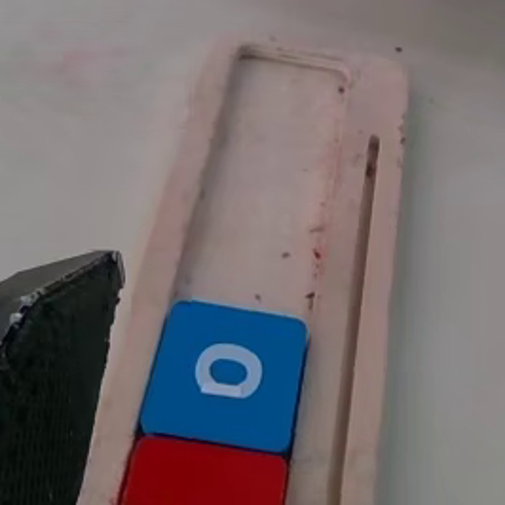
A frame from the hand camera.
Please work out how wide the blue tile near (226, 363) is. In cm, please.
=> 3.1 cm
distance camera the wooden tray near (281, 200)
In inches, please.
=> 7.7 in
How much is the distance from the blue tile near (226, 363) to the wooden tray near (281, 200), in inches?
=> 2.0 in
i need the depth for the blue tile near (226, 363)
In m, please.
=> 0.160 m
